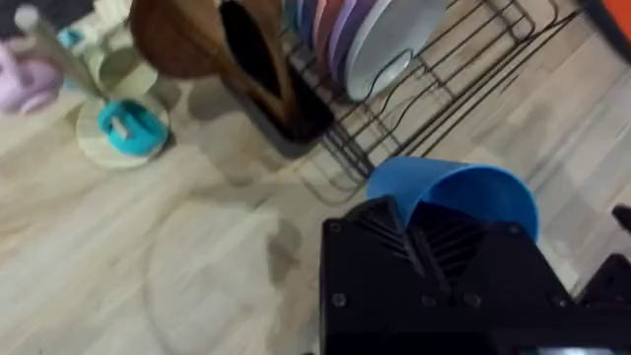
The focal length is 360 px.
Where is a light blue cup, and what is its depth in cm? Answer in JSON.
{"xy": [474, 188], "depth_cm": 19.4}
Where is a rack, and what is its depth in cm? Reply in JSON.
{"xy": [489, 35], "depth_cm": 54.1}
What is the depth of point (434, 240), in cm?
12.9
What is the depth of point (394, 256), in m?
0.113
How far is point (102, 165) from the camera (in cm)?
41.9
